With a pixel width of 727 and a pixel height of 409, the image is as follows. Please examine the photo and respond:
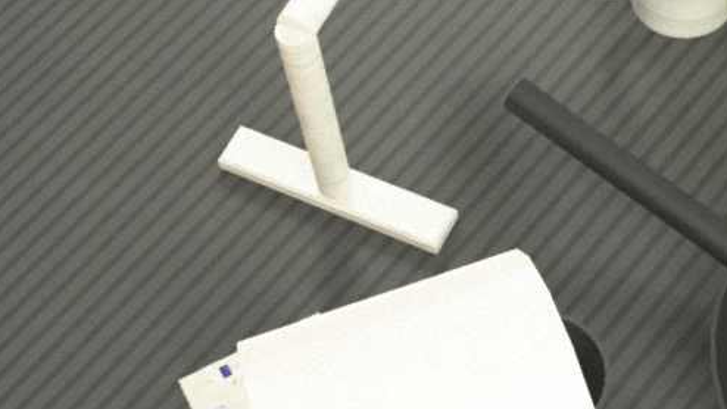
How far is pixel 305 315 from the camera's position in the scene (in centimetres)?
95.9

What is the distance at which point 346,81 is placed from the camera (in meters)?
1.05

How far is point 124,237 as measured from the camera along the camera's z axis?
1004 mm

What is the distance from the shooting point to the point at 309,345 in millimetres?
442

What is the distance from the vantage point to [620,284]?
0.94 meters

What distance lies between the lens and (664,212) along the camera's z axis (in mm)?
910

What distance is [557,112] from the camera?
92.9 cm

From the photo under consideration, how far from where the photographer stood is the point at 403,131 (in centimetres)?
102.0
